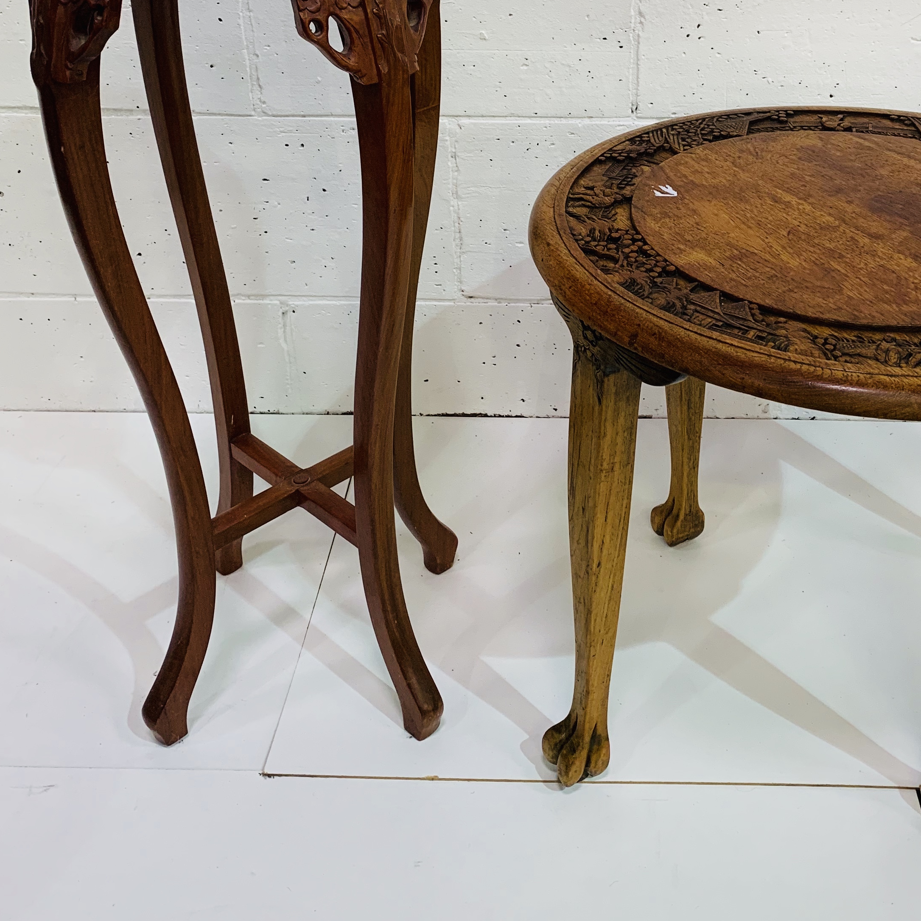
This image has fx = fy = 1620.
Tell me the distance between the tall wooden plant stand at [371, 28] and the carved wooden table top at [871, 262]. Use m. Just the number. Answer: 0.43
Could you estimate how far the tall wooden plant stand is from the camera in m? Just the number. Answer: 1.21
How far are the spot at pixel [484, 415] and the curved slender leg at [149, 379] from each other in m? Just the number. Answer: 0.66
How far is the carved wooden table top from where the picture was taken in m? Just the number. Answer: 1.30
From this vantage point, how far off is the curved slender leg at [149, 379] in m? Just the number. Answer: 1.35
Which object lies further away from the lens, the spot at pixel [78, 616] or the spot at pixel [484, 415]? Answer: spot at pixel [484, 415]
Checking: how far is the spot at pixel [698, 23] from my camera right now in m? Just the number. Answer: 1.73
